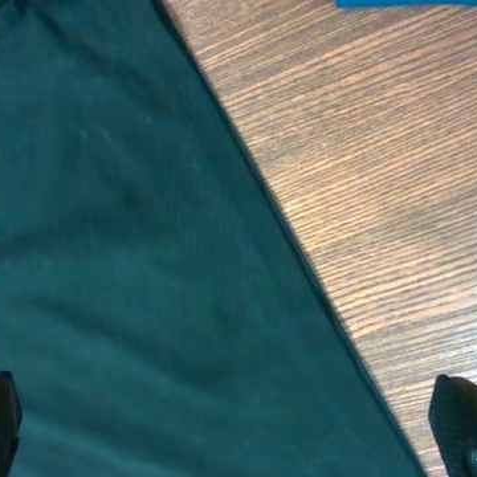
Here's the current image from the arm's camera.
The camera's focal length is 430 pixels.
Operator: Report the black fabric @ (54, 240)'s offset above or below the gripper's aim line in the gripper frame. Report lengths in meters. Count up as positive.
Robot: -0.035
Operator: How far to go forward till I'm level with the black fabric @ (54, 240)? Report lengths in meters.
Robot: 0.156
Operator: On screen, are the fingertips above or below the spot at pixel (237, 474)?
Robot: above
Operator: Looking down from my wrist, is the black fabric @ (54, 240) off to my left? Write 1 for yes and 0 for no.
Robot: 1
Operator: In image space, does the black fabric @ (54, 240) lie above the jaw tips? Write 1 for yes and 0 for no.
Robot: 1
